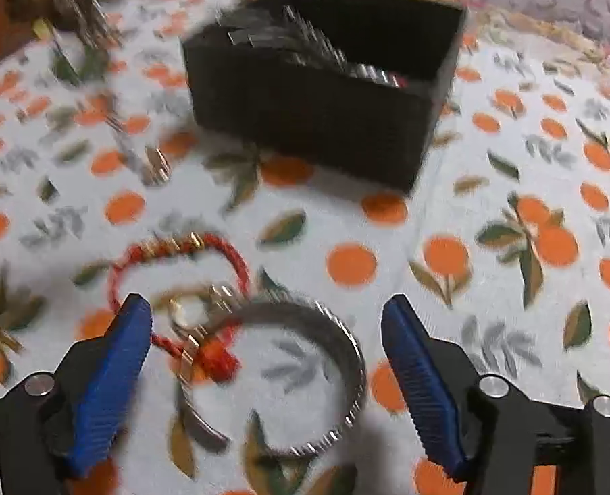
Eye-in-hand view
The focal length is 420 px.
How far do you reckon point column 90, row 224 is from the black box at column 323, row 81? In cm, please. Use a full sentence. The real-world distance between point column 90, row 224 and the black box at column 323, row 81 is approximately 12.9 cm.
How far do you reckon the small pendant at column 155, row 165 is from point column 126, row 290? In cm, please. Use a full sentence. The real-world distance between the small pendant at column 155, row 165 and point column 126, row 290 is approximately 7.9 cm.
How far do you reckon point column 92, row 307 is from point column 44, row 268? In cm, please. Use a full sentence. The real-world distance between point column 92, row 307 and point column 44, row 268 is approximately 3.7 cm.
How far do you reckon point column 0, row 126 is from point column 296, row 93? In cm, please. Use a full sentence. The real-world distance between point column 0, row 126 and point column 296, row 93 is approximately 23.1 cm.
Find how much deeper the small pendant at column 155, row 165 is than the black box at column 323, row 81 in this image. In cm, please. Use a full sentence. The difference in camera distance, the small pendant at column 155, row 165 minus the black box at column 323, row 81, is 4.2 cm.
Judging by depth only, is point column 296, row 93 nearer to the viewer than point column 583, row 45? Yes
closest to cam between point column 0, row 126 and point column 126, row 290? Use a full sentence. Between point column 0, row 126 and point column 126, row 290, the one closer to the camera is point column 126, row 290.
